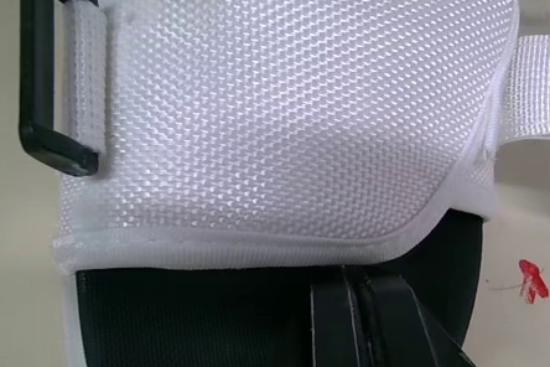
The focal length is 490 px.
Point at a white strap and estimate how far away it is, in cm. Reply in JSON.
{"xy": [539, 110], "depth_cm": 10.8}
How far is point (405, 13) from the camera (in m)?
0.085
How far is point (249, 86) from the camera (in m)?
0.077
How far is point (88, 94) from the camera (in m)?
0.074
